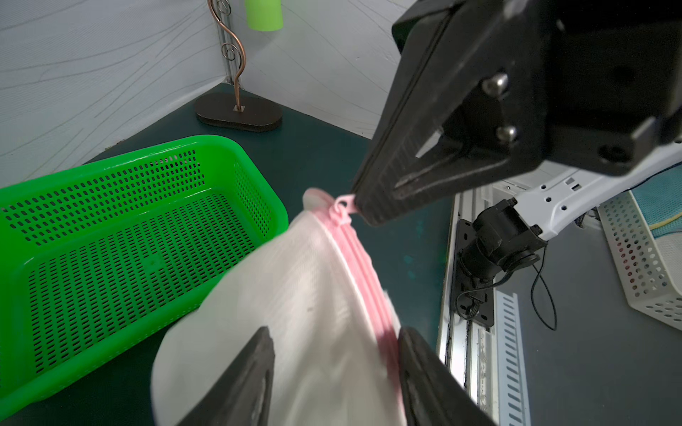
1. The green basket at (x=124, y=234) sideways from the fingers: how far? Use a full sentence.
Compared with the fingertips, the green basket at (x=124, y=234) sits off to the side by 34.3 cm to the left.
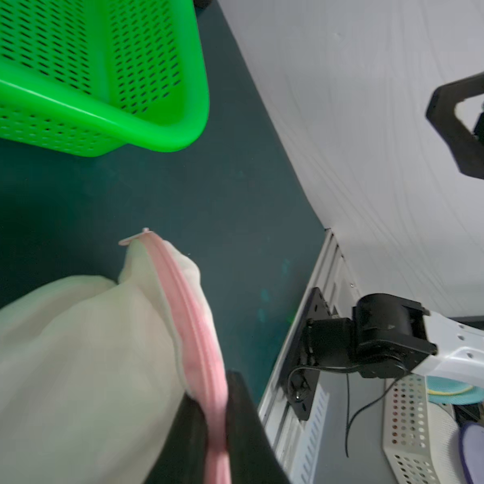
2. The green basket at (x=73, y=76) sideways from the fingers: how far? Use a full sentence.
Compared with the fingertips, the green basket at (x=73, y=76) sits off to the side by 12.2 cm to the left.
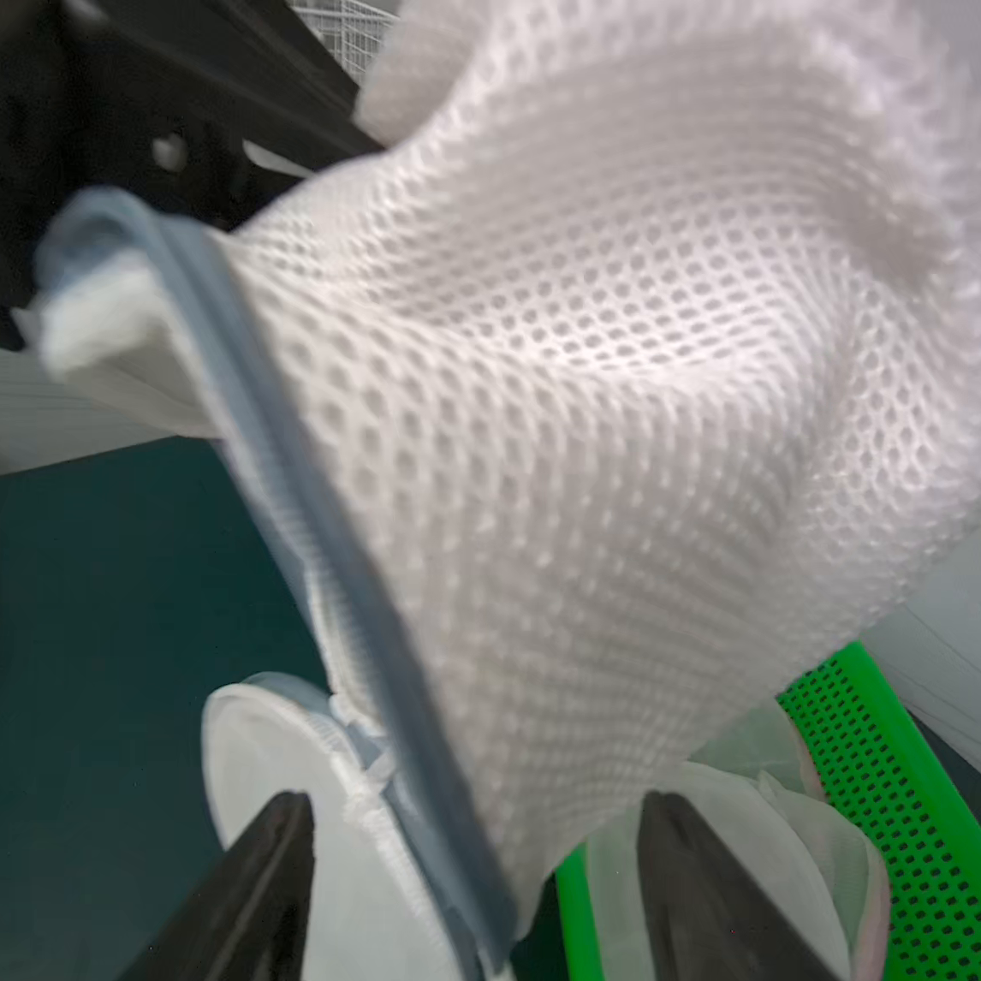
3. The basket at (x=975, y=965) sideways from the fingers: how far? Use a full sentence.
Compared with the fingertips, the basket at (x=975, y=965) sits off to the side by 29.8 cm to the right.
